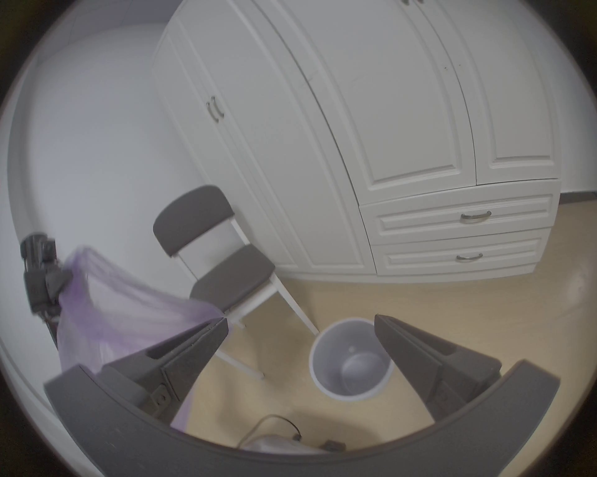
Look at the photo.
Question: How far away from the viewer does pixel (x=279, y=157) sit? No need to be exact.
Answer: I'd estimate 57 cm.

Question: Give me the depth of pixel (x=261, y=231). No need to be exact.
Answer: Depth: 92 cm.

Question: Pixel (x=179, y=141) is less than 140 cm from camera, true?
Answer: yes

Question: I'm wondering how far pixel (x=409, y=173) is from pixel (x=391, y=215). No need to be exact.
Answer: 16 cm

